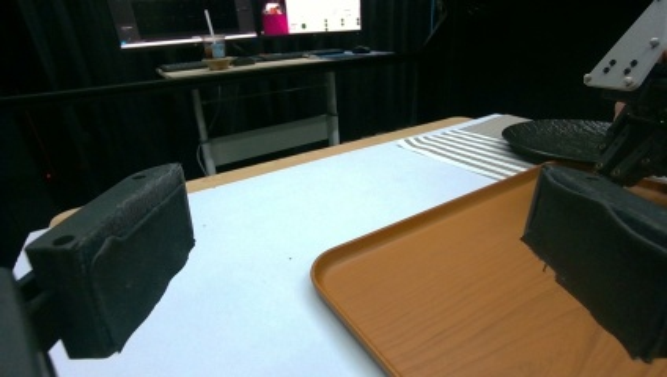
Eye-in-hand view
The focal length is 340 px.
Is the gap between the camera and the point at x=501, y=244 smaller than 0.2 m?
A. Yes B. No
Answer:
B
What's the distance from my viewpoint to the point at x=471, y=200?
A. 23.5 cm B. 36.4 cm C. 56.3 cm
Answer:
B
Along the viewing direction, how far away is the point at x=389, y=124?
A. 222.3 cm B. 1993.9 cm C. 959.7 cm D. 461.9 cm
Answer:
A
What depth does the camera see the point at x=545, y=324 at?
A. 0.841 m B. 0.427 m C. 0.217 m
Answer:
C
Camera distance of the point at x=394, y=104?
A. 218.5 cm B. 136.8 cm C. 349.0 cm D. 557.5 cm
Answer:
A
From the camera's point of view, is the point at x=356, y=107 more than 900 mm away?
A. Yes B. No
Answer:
A
